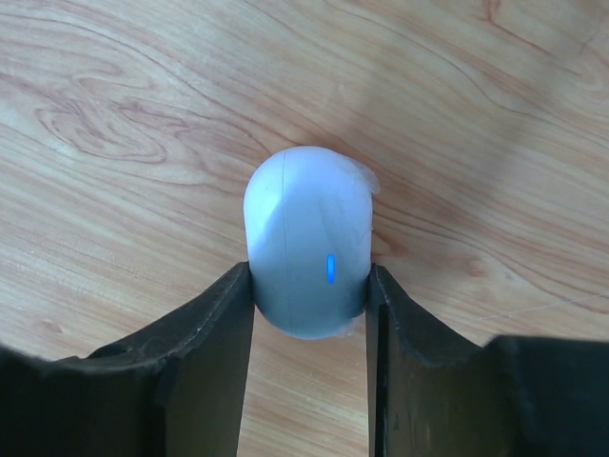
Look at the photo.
- Euclidean the surface at (377,414)–the closed white charging case at (309,239): 0.05 m
- camera proximity the surface at (340,388) vs the surface at (578,25): The surface at (578,25)
- the closed white charging case at (309,239) distance to camera: 0.12 m
- which nearer the surface at (389,248) or the surface at (225,421): The surface at (225,421)
